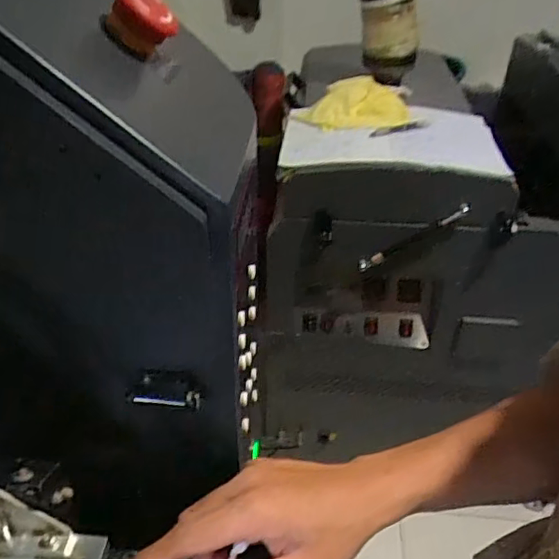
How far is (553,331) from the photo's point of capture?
3.972 feet

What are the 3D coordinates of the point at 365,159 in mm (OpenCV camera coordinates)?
(165, -231, 1072)

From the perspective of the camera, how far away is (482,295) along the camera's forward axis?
3.828 feet

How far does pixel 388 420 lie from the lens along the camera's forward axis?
144.3 cm

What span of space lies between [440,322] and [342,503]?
912 mm

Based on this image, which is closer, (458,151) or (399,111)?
(458,151)

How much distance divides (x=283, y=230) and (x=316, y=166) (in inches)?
5.63

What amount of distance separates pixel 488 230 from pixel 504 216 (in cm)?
3.9

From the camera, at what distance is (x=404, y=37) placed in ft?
4.223

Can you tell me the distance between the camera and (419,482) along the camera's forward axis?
389 mm

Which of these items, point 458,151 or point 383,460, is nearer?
point 383,460

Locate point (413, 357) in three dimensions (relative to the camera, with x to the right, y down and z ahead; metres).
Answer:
(0.314, 0.183, 1.306)

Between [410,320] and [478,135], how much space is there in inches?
16.73

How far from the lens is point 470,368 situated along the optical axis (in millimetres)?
1313

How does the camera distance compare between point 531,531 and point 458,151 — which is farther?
point 458,151

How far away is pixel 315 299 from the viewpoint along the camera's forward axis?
1.236 metres

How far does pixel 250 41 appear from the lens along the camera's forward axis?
231.9 centimetres

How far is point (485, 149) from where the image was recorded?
1.193 m

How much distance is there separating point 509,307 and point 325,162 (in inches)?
19.88

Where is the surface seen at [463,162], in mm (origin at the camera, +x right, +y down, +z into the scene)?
(392, -249, 1184)

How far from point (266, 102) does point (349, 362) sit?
126.4 centimetres

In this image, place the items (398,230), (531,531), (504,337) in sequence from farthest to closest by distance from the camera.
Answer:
(504,337), (398,230), (531,531)

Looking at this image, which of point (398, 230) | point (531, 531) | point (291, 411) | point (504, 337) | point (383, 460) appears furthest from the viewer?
point (291, 411)
